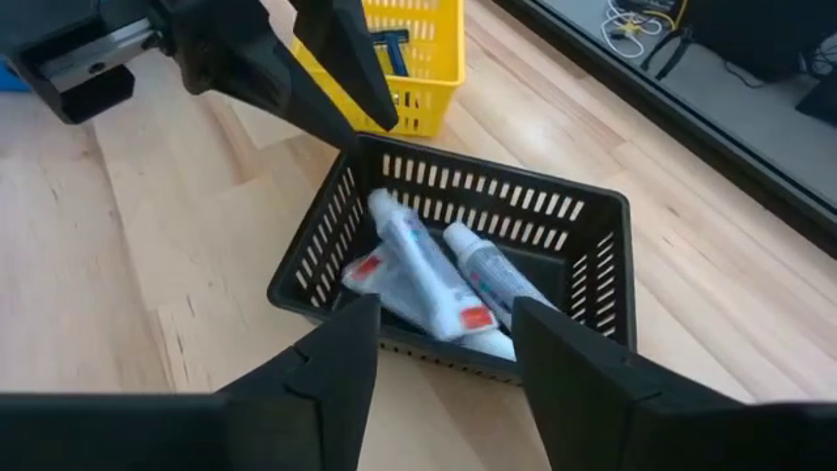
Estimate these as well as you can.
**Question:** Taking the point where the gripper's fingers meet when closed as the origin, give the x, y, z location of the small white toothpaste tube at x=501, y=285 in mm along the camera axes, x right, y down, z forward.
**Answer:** 34, 6, 109

